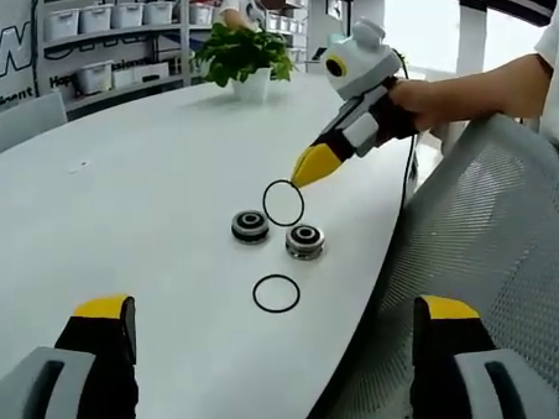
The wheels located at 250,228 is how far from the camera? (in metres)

0.288 metres

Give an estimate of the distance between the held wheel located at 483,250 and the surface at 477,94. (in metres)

held wheel not found

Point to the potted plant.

243,53

